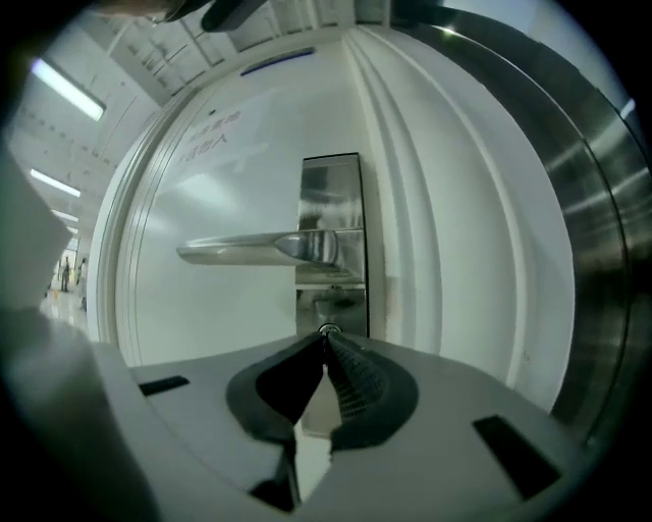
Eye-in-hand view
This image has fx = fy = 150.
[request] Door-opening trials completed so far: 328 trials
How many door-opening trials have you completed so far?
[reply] 328 trials
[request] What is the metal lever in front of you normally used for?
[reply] Opening and closing a door
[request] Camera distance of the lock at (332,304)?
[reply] approximately 0.129 m
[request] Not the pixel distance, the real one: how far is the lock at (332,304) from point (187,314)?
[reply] approximately 0.213 m
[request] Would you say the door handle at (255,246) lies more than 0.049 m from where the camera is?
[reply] yep
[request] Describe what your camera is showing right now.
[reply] A gripper with dark, ridged finger pads is in front of a white door with a shiny metal lever handle, and ceiling lights and a distant figure are visible to the left.
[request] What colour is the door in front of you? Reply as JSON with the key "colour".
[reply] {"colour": "white"}
